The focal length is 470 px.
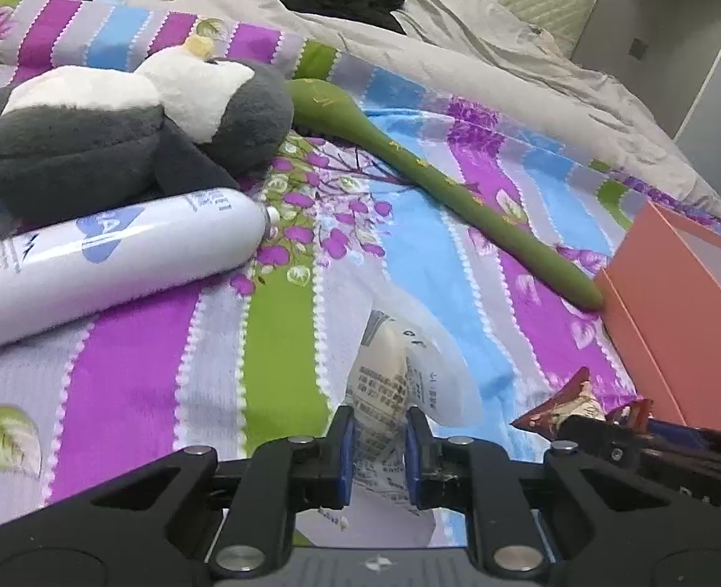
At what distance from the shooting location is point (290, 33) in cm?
56.1

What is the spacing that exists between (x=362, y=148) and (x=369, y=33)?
1.019 ft

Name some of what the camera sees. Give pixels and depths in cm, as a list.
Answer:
- translucent printed plastic pouch (389,380): 14.3 cm
- white cylindrical spray bottle (112,260): 24.4 cm

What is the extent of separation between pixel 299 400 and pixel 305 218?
18.0 cm

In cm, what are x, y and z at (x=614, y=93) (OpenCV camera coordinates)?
(69.3, -55.9, 108.2)

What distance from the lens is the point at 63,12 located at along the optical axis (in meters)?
0.49

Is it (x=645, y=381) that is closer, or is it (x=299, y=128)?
(x=645, y=381)

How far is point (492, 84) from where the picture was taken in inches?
25.44

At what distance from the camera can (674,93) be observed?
1.61m

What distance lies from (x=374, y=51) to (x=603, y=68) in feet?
5.91

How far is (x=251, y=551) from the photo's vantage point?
6.1 centimetres

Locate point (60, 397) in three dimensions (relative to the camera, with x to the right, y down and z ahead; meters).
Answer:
(-0.158, 0.052, 0.206)

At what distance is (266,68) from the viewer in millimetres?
392

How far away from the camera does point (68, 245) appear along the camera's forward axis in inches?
9.01

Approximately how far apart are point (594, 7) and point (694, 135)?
0.72m

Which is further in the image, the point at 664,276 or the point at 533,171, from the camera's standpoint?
the point at 533,171

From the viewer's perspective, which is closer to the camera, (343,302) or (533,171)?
(343,302)

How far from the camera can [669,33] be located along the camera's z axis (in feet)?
5.22
